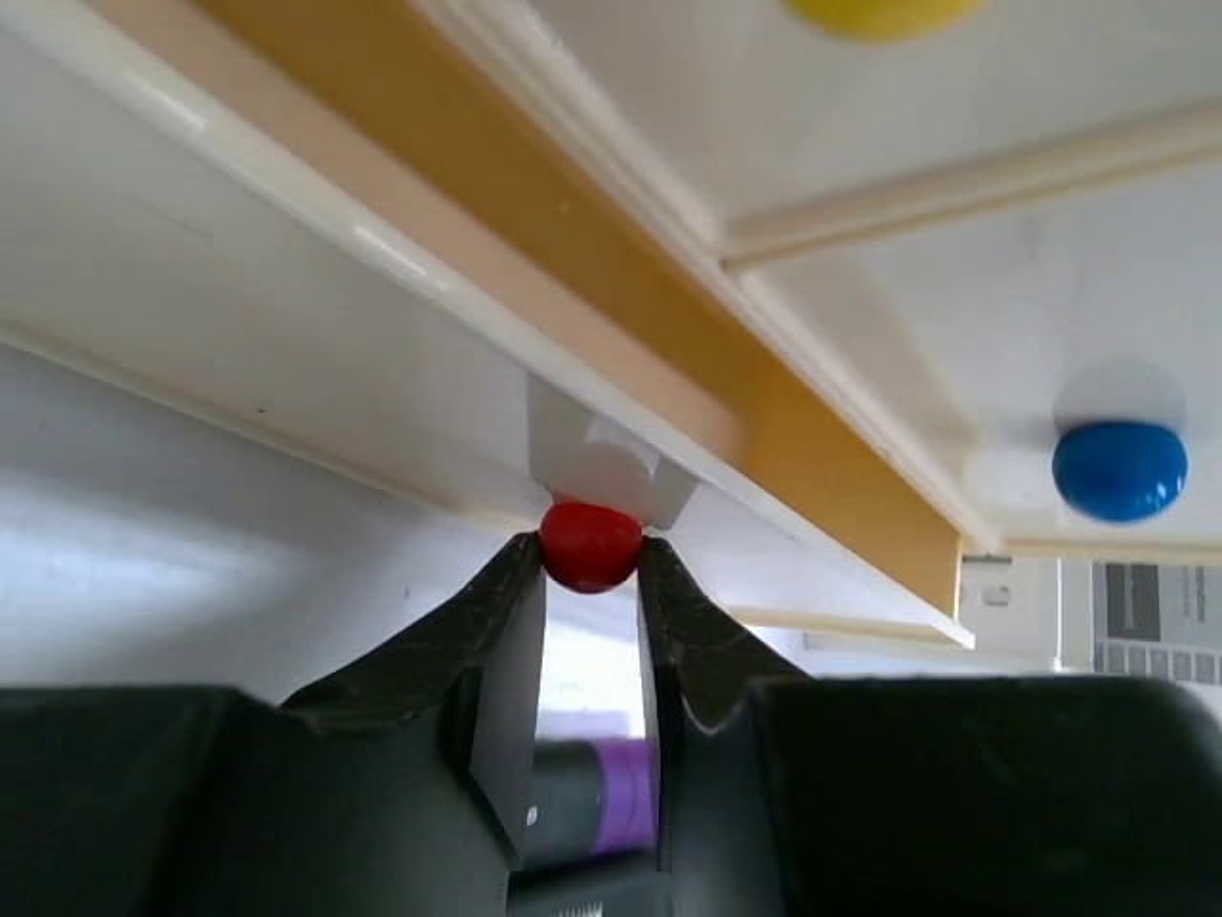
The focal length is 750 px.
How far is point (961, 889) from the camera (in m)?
0.028
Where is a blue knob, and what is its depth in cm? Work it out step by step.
Location: (1117, 469)
Endpoints: (1119, 423), (1119, 522)
Size in the image = 522 - 423 = 99 px
Actual size ~ 1.7 cm
Depth = focal length * actual size / size in the image = 750 * 1.7 / 99 = 12.9 cm
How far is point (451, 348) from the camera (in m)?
0.080
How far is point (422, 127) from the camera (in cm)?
6.9
